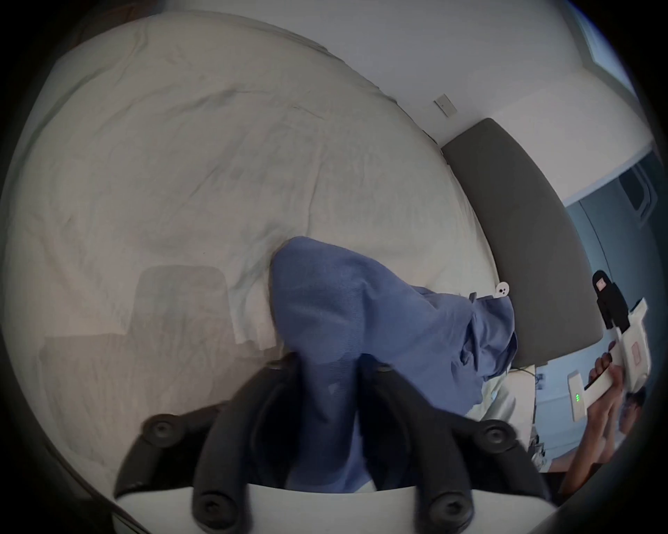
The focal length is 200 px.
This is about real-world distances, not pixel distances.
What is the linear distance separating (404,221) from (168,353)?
0.26 meters

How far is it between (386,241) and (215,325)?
168 millimetres

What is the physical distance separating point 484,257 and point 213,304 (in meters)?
0.82

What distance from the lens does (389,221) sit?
0.709 ft

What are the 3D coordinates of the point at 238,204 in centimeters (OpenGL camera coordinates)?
(-6.0, 3.9, -11.0)

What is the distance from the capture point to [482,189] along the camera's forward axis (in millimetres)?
871

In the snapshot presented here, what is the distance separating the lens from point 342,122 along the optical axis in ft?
0.83

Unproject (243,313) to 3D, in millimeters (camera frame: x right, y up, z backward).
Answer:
(-47, -24, -95)

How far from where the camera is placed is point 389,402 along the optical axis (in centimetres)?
6.3

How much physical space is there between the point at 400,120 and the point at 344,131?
1.983 feet

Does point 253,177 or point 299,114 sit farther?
point 299,114

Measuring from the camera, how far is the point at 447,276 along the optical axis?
278 mm

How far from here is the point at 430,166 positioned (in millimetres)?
538

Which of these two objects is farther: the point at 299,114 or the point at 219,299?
the point at 299,114

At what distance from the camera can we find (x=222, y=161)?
11.1cm

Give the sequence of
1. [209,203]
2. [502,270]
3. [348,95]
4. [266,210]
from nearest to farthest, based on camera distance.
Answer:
[209,203] → [266,210] → [348,95] → [502,270]

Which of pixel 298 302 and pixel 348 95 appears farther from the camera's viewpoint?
pixel 348 95

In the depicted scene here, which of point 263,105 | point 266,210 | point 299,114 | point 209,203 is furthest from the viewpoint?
point 299,114

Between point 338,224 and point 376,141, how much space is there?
25.3 cm

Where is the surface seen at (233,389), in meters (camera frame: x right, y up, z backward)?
(-0.050, -0.060, -0.078)

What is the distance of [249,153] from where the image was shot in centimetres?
12.7

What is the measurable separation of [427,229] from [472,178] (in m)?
1.06

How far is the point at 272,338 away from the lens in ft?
0.33
